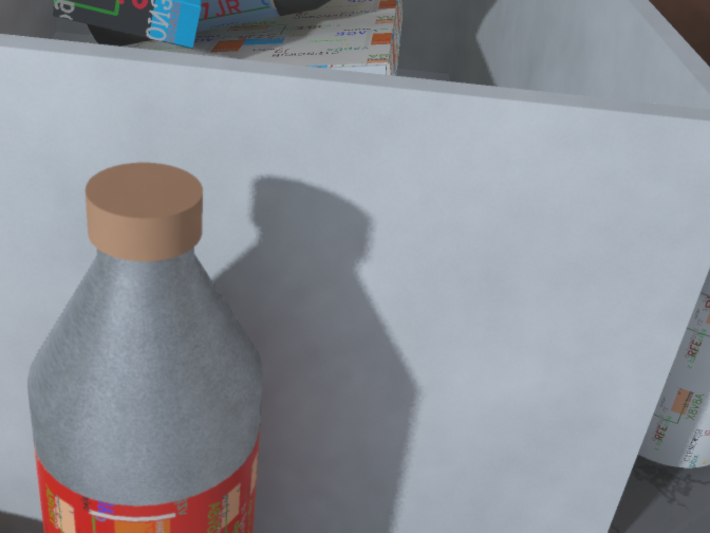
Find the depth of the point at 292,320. Approximately 0.332 meters
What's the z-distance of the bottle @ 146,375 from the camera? Approximately 0.245 meters
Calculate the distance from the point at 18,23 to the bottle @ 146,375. Approximately 0.606 meters
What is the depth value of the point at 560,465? Approximately 0.375 meters
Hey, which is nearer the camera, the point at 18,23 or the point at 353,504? The point at 353,504
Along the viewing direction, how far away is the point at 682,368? Approximately 0.431 meters
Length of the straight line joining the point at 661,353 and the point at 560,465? Approximately 0.067 meters
